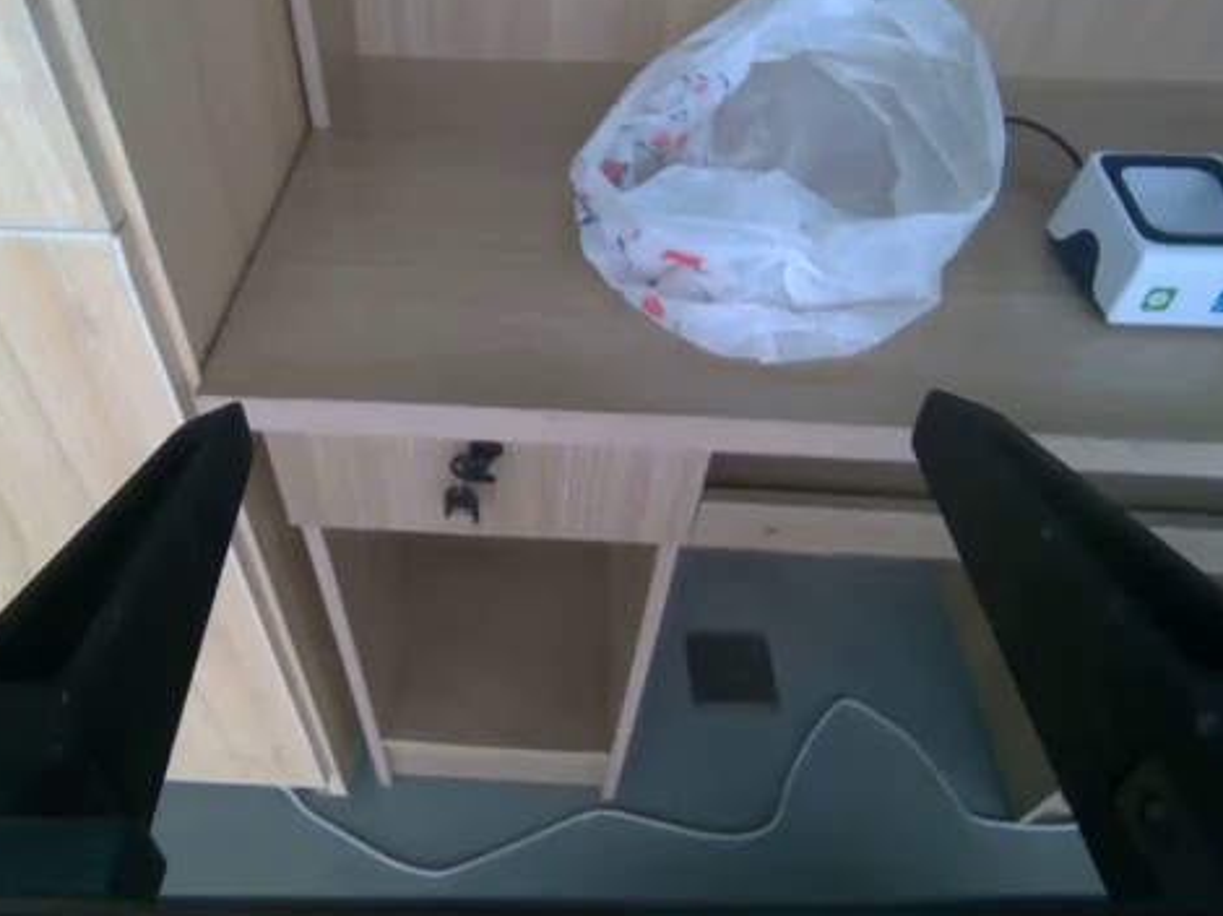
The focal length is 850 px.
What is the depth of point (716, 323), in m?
0.507
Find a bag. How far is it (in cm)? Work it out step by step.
Pixel: (867, 173)
Opposite edges: (625, 295), (984, 55)
Apparent size = √((984 - 625)² + (295 - 55)²) = 432 px
True size ≈ 28.3 cm
Distance from the camera = focal length × true size / apparent size = 850 × 28.3 / 432 = 55.7 cm
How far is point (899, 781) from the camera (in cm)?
102.4
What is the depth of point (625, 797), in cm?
101.2
